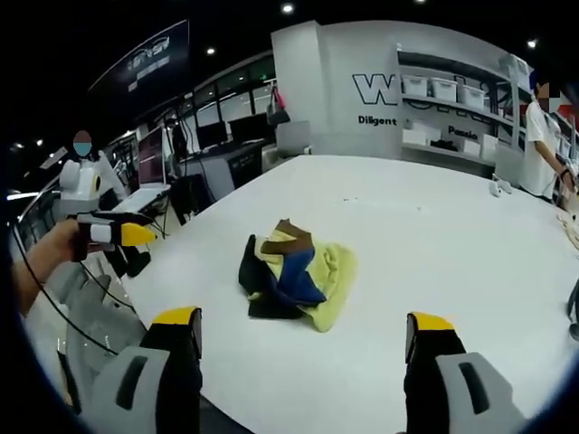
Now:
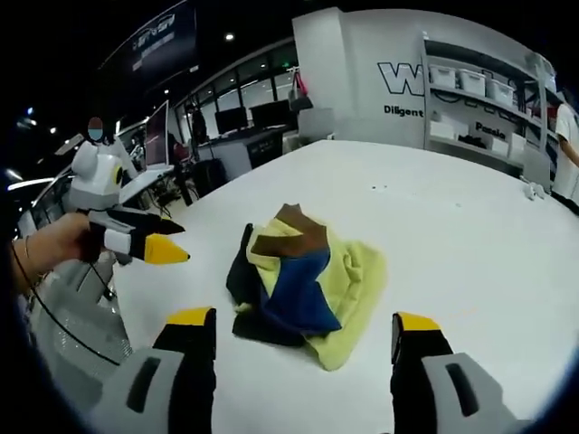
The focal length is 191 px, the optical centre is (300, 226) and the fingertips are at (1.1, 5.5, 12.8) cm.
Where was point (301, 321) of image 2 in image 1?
[299, 296]
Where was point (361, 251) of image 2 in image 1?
[336, 250]
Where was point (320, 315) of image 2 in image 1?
[311, 291]
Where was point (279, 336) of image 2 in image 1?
[284, 312]
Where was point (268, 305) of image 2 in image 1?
[278, 286]
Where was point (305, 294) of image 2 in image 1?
[299, 278]
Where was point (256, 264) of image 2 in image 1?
[266, 260]
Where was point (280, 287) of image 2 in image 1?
[284, 273]
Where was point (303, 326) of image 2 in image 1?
[301, 299]
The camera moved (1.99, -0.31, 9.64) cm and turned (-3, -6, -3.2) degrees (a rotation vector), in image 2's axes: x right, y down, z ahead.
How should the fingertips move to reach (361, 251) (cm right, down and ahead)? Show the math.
In image 1: (336, 250)
Lens distortion: small
With the camera's turn undone = (336, 250) rotated by (3, 6, 3.2) degrees = (356, 243)
Parallax in y = 243 − 251 = -8 px, too small to triangulate
Estimated depth ≈ 26.8 cm
Right of the camera ≈ 8.9 cm
Down from the camera ≈ 3.7 cm
From the fingertips = (right, down, depth) − fingertips = (8.9, 3.7, 26.8) − (1.1, 5.5, 12.8) = (7.8, -1.8, 14.0) cm
Would closing now pinch that exact spot? no
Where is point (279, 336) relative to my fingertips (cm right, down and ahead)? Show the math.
In image 1: (284, 312)
Lens distortion: too large to triangulate
Estimated depth ≈ 18.6 cm
Right of the camera ≈ -2.3 cm
Down from the camera ≈ 12.2 cm
From the fingertips = (right, down, depth) − fingertips = (-2.3, 12.2, 18.6) − (1.1, 5.5, 12.8) = (-3.4, 6.7, 5.8) cm
Would closing now pinch that exact spot? no
